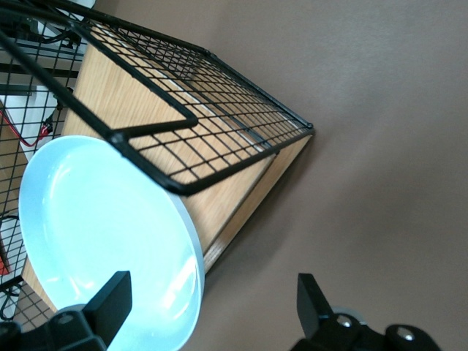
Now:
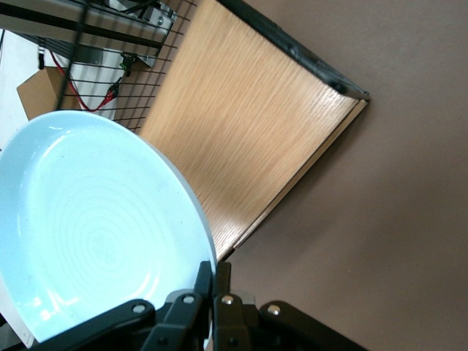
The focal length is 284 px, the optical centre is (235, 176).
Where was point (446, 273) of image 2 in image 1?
[410, 317]
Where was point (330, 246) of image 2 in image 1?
[288, 289]
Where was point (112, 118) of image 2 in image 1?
hidden
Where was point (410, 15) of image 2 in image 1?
[347, 41]
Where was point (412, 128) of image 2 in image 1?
[360, 161]
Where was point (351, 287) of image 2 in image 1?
hidden
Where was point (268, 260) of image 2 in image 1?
[226, 304]
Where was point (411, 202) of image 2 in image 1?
[367, 240]
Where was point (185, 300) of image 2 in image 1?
on the gripper
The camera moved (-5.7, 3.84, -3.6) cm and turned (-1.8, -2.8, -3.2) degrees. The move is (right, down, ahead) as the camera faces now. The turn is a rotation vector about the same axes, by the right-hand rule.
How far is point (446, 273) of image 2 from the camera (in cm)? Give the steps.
Match in image 1: (410, 317)
Lens distortion: small
Without the rotation = (410, 317) rotated by (1.8, 2.8, 3.2) degrees = (419, 320)
Shift in y = 320 - 273 = 47 px
Pixels from centre = 320 - 176 = 144 px
Depth = (focal length × move down - pixels from centre × move ahead) / shift = (284 × 3.84 - 144 × (-3.6)) / 47 = (1090.56 - (-518.4)) / 47 = 1608.96 / 47 = 34.2 cm
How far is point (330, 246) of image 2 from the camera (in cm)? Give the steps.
Match in image 1: (288, 289)
Lens distortion: small
Without the rotation = (288, 289) rotated by (1.8, 2.8, 3.2) degrees = (296, 283)
Shift in y = 283 - 246 = 37 px
Pixels from centre = 283 - 176 = 107 px
Depth = (focal length × move down - pixels from centre × move ahead) / shift = (284 × 3.84 - 107 × (-3.6)) / 37 = (1090.56 - (-385.2)) / 37 = 1475.76 / 37 = 39.9 cm
